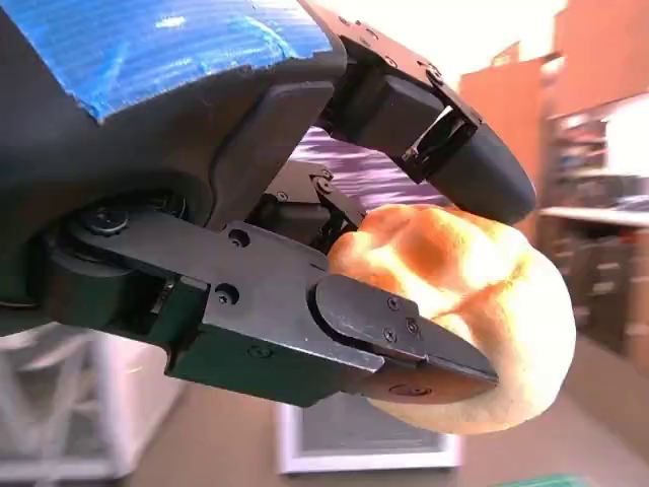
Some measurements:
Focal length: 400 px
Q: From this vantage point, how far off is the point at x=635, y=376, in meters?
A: 2.018 meters from the camera.
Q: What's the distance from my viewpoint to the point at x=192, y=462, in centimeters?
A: Roughly 143.7 centimeters from the viewpoint.
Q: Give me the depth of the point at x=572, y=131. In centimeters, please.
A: Looks like 296.4 centimeters.
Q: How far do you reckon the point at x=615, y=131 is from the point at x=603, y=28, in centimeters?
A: They're about 65.7 centimeters apart.
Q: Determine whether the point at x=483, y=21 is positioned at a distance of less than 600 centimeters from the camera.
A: yes
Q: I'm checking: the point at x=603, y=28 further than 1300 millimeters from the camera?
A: yes
